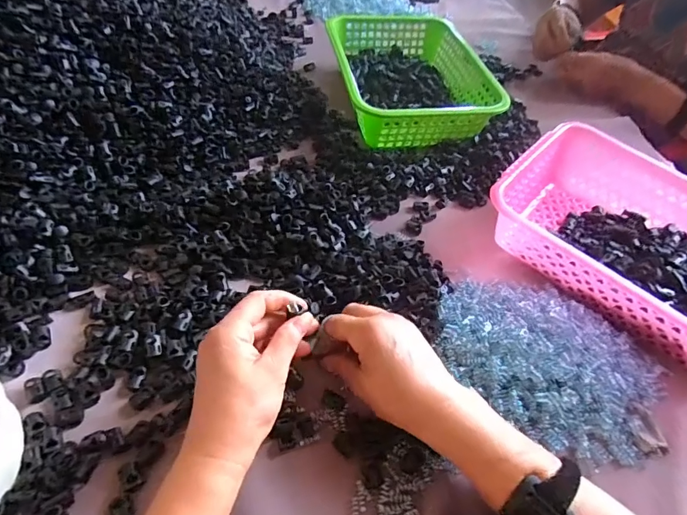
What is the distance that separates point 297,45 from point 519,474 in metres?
0.788

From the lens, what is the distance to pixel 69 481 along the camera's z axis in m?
0.323

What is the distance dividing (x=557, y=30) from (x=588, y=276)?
55.5cm

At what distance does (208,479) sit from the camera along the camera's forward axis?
266 mm

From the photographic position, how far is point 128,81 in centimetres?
55.4

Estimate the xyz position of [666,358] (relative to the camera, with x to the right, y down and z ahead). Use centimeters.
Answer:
(32.4, 10.2, 43.0)

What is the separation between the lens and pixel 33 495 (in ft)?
1.031

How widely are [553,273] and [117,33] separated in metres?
0.611

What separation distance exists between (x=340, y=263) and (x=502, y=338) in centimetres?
17.4

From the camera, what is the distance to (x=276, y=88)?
0.650m

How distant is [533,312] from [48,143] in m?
0.564

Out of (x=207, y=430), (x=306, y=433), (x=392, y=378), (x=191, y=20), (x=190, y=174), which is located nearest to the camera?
(x=207, y=430)

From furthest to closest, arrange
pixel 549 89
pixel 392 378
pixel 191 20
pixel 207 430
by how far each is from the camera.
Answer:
pixel 549 89 → pixel 191 20 → pixel 392 378 → pixel 207 430

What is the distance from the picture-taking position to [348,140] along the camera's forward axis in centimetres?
62.7

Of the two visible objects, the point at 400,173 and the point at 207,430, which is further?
the point at 400,173

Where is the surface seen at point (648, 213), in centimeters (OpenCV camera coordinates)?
(38.3, -5.5, 53.8)

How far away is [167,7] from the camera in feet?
2.074

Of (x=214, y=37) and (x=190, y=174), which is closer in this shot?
(x=190, y=174)

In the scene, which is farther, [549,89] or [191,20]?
[549,89]

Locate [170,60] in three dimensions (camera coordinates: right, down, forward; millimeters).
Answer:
(-232, -265, 585)

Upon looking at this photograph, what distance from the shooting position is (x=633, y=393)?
0.399 metres

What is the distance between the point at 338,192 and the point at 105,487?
0.369 m

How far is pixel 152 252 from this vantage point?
0.471 m
